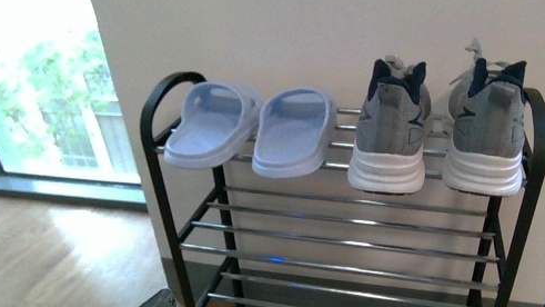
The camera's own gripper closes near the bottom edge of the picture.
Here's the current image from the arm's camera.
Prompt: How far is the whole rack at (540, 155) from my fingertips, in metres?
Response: Approximately 0.392 metres.

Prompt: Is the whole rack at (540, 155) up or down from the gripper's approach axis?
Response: Down.

